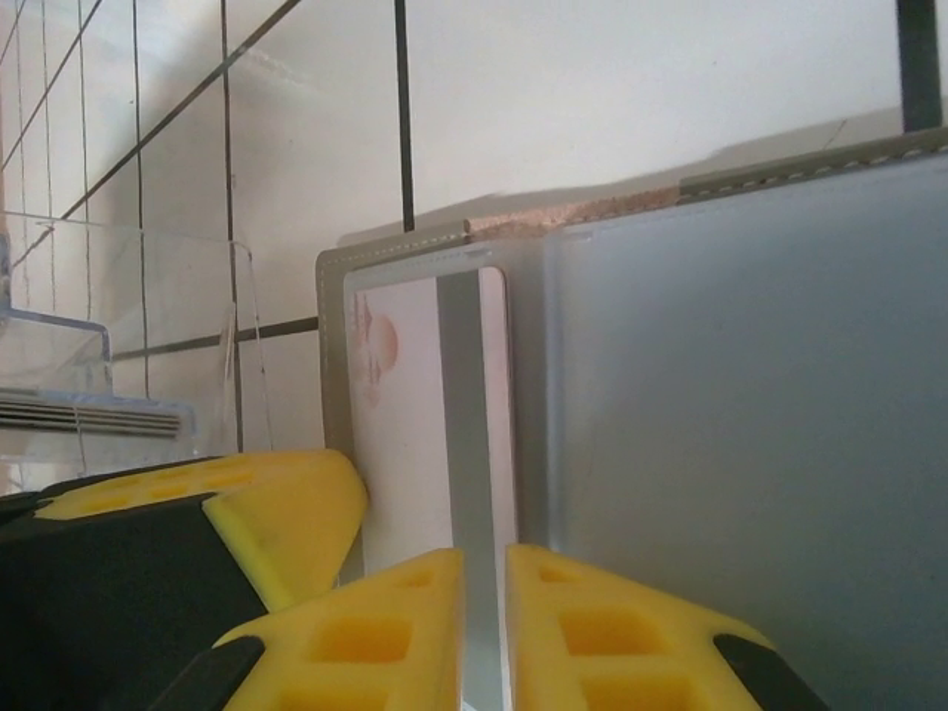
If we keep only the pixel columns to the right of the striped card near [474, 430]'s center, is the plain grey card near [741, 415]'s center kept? yes
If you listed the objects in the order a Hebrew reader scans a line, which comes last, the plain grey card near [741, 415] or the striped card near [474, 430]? the striped card
